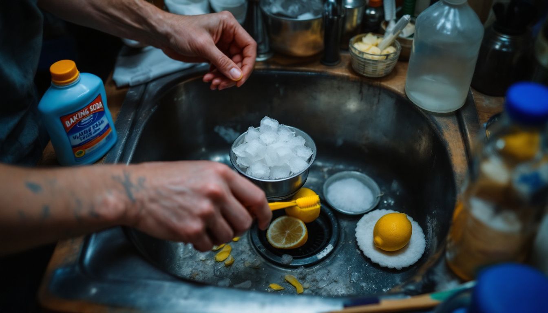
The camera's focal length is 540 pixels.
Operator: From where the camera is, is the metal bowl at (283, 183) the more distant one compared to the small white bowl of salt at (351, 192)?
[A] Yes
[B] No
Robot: B
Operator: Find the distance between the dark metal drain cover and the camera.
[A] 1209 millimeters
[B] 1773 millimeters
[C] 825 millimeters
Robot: C
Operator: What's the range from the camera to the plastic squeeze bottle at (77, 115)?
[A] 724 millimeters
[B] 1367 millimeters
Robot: A
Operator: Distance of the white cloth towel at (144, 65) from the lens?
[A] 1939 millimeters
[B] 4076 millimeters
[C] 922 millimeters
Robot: C
